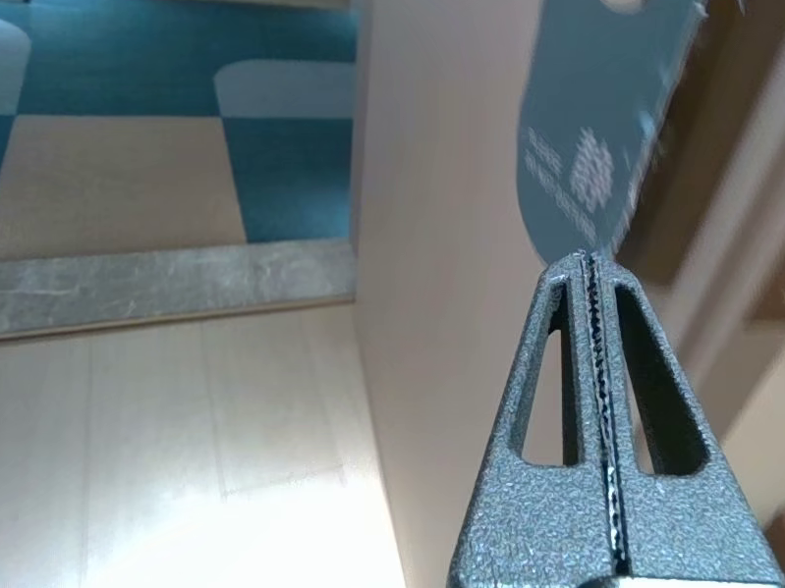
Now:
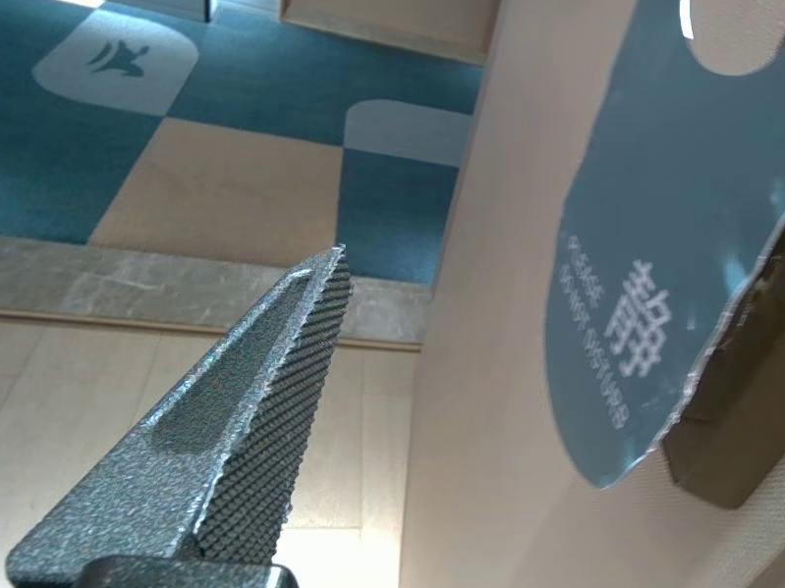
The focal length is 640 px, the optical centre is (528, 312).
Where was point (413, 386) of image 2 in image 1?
[355, 333]
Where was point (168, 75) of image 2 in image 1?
[2, 68]
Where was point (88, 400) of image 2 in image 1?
[37, 412]
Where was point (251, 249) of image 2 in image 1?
[156, 236]
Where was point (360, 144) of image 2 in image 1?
[238, 111]
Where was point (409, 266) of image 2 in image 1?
[321, 223]
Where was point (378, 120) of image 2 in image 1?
[250, 83]
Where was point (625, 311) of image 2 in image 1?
[581, 163]
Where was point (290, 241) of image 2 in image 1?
[195, 222]
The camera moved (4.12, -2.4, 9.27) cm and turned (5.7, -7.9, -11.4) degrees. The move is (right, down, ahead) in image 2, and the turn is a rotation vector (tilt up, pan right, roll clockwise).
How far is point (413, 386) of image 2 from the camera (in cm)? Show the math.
In image 1: (355, 333)
Lens distortion: small
With the camera's turn undone = (355, 333) rotated by (-5.7, 7.9, 11.4) degrees = (439, 370)
Disparity in x = 439 - 413 = 26 px
Pixels from centre = 439 - 528 = -89 px
Depth = (focal length · move right - pixels from centre · move ahead) / disparity = (640 · 4.12 - (-89) · 9.27) / 26 = (2636.8 - (-825.03)) / 26 = 3461.83 / 26 = 133.1 cm
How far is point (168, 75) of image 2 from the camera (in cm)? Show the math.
In image 1: (2, 68)
Lens distortion: too large to triangulate
Depth by eye ≈ 216.6 cm
